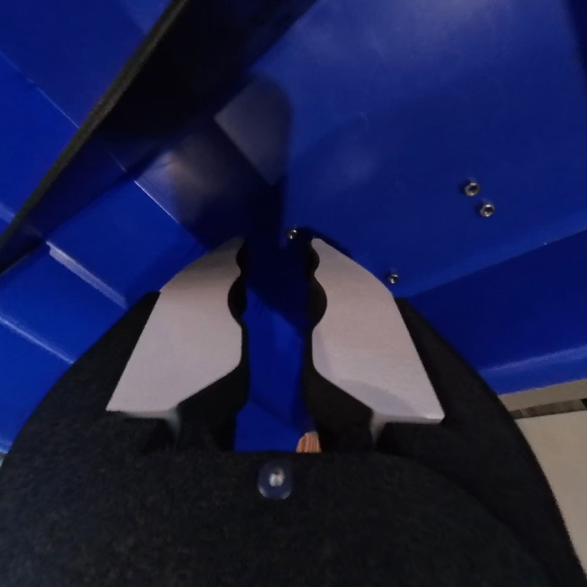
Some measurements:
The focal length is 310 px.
Question: Measure the straight-line distance from the spot at 309,403 to the spot at 299,431.
A) 9.8 cm
B) 6.1 cm
Answer: A) 9.8 cm

Question: Estimate the camera's range to the spot at 567,321.
A) 5.2 cm
B) 11.2 cm
Answer: B) 11.2 cm

Question: So how far away from us is the spot at 137,418 in this picture?
A) 6.2 cm
B) 4.4 cm
C) 3.1 cm
Answer: A) 6.2 cm

Question: Would you say the spot at 568,396 is behind the spot at 492,262, depth-wise, from the camera's view?
A) No
B) Yes
Answer: B) Yes

Question: What is the depth value of the spot at 309,403?
A) 5.7 cm
B) 8.0 cm
Answer: B) 8.0 cm

Question: Order the spot at 299,431 and the spot at 78,356 by distance to the camera: which is closest?
A) the spot at 78,356
B) the spot at 299,431
Answer: A) the spot at 78,356

Question: What's the distance between the spot at 137,418 and the spot at 78,356?
A) 2.5 cm
B) 5.5 cm
C) 12.0 cm
D) 1.1 cm
Answer: B) 5.5 cm

